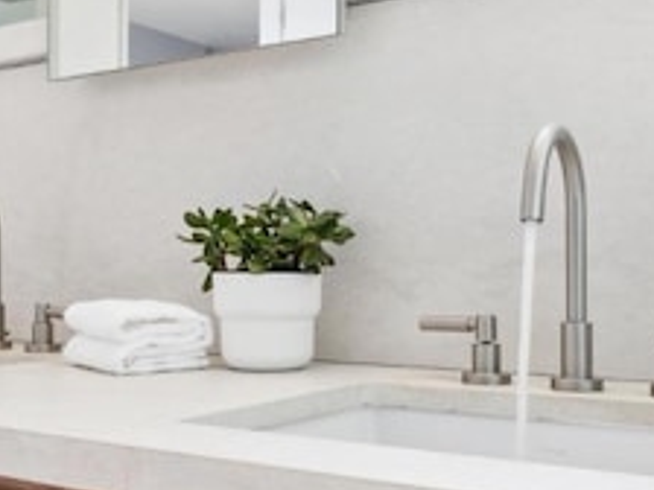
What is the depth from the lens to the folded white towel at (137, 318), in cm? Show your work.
Edge pixels: (63, 319), (211, 322)
Real size across the view ≈ 18.7 cm
Apparent size = √((211 - 63)² + (322 - 319)²) = 148 px
Focal length ≈ 970 px
Depth = focal length × real size / apparent size = 970 × 18.7 / 148 = 122.6 cm
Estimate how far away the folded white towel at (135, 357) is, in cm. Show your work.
Edge pixels: (61, 354), (209, 360)
Real size across the view ≈ 18.5 cm
Apparent size = √((209 - 61)² + (360 - 354)²) = 148 px
Depth = focal length × real size / apparent size = 970 × 18.5 / 148 = 121.2 cm
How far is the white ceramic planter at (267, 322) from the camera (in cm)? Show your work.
Edge pixels: (210, 303), (322, 303)
Real size across the view ≈ 13.8 cm
Apparent size = 322 - 210 = 112 px
Depth = focal length × real size / apparent size = 970 × 13.8 / 112 = 119.5 cm
